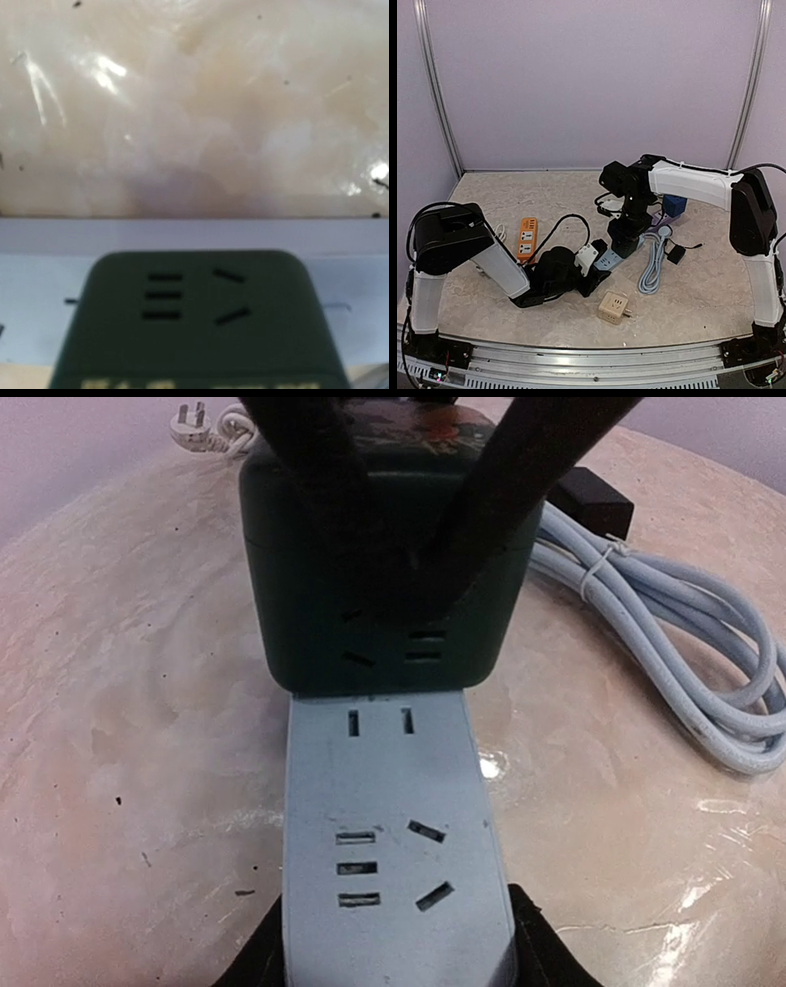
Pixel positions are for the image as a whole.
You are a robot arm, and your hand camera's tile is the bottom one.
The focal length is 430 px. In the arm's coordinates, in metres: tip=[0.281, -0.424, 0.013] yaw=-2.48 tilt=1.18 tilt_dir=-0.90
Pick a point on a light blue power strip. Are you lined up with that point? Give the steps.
Light blue power strip: pixel (393, 803)
Going straight down, the gripper lands at: (399, 907)
Gap right in the image: about 0.001 m
Gap up in the image: about 0.017 m
Image right, in the arm's axes = (cos(yaw), sin(yaw)) = (cos(-2.48), sin(-2.48)) = (-0.789, -0.614)
Image up, in the arm's axes = (-sin(yaw), cos(yaw)) = (0.614, -0.789)
Move = gap right * image right + gap up * image up = 0.001 * (-0.789, -0.614) + 0.017 * (0.614, -0.789) = (0.010, -0.014) m
Target = tip + move = (0.281, -0.424) + (0.010, -0.014) = (0.291, -0.438) m
Length of the move = sqrt(0.010^2 + (-0.014)^2) = 0.017 m
Lined up (within 0.02 m)? 0.017 < 0.02, so yes
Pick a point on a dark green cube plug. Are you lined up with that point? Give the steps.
Dark green cube plug: pixel (301, 606)
Going straight down, the gripper lands at: (399, 907)
Gap right in the image: about -0.015 m
Gap up in the image: about 0.044 m
Image right, in the arm's axes = (cos(yaw), sin(yaw)) = (cos(-2.48), sin(-2.48)) = (-0.789, -0.614)
Image up, in the arm's axes = (-sin(yaw), cos(yaw)) = (0.614, -0.789)
Move = gap right * image right + gap up * image up = -0.015 * (-0.789, -0.614) + 0.044 * (0.614, -0.789) = (0.039, -0.026) m
Target = tip + move = (0.281, -0.424) + (0.039, -0.026) = (0.320, -0.450) m
Length of the move = sqrt(0.039^2 + (-0.026)^2) = 0.047 m
Lined up (within 0.02 m)? 0.047 >= 0.02, so no
